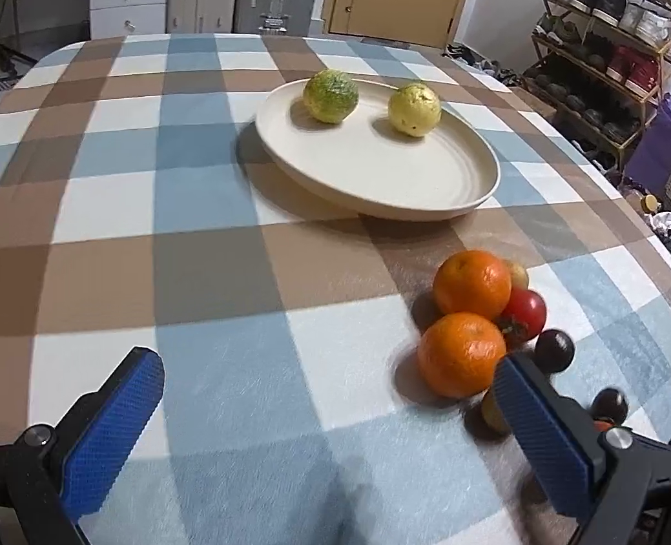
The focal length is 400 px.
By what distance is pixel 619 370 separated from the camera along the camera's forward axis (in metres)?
0.213

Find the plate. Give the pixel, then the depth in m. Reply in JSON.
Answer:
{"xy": [403, 181], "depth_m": 0.297}

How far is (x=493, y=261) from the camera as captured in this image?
0.655ft

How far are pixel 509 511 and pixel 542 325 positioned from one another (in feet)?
0.339

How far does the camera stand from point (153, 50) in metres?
0.409

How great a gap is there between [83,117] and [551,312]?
409mm

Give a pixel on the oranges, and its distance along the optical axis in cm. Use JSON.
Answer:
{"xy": [461, 354], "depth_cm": 16.5}

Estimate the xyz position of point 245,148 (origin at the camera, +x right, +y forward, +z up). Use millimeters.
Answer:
(-70, 292, 95)

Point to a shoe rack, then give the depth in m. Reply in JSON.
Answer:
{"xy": [609, 45], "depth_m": 1.183}

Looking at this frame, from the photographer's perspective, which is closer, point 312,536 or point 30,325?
point 312,536

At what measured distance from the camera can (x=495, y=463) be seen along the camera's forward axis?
16.3cm

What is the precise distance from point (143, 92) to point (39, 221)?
0.193 meters

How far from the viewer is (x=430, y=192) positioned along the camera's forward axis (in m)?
0.293

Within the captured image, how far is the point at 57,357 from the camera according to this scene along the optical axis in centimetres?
15.3

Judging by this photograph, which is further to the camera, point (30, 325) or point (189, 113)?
point (189, 113)

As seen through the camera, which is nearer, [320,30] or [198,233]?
[198,233]

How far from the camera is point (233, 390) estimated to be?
16.8 cm

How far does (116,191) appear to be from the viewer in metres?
0.233

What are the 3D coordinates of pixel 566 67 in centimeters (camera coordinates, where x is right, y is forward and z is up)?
(112.0, 148.0, 94.9)

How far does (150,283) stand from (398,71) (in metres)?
0.444
